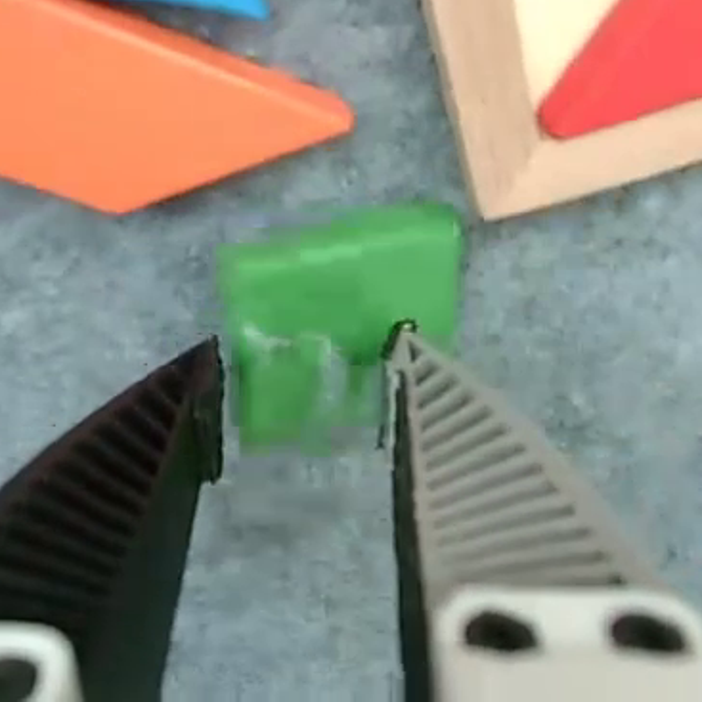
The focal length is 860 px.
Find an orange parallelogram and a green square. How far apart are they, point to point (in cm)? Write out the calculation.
Orange parallelogram: at (54, 90), depth ≈ 10.7 cm
Green square: at (314, 295), depth ≈ 12.1 cm
Difference across the image ≈ 4.2 cm
Depth difference = 12.1 - 10.7 = 1.4 cm
Straight-line distance = √(difference across the image² + depth difference²) = √(4.2² + 1.4²) = 4.4 cm
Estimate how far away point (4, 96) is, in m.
0.107
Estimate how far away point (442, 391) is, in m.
0.110
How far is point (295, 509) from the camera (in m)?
0.162
